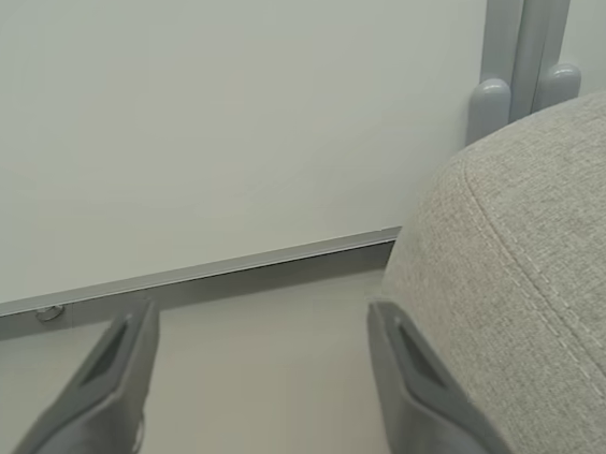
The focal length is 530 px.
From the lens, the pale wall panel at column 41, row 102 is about 0.475 m away.
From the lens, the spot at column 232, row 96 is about 0.503 m away.
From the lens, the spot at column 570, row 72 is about 0.537 m away.
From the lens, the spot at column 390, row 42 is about 0.501 m away.
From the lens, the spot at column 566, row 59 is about 0.539 m away.
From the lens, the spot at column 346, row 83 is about 0.515 m away.
